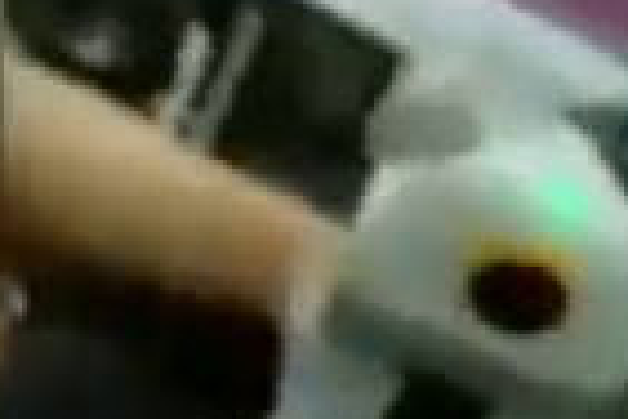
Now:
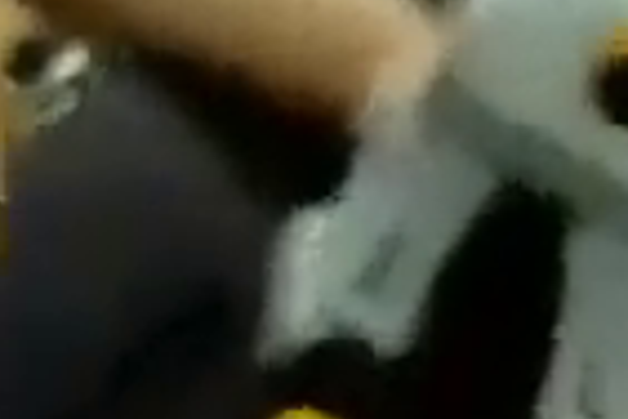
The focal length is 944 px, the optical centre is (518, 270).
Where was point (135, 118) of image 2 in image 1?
[77, 354]
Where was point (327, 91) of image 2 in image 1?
[248, 298]
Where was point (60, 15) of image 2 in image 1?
out of view
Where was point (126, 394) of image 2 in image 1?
out of view
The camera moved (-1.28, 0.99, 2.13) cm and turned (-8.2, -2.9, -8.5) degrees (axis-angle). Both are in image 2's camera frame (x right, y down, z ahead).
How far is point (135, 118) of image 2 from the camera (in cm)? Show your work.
In image 1: (77, 354)
Lens distortion: too large to triangulate
Estimated depth ≈ 27.4 cm
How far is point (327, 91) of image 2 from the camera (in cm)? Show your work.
In image 1: (248, 298)
Lens distortion: too large to triangulate
Estimated depth ≈ 31.1 cm
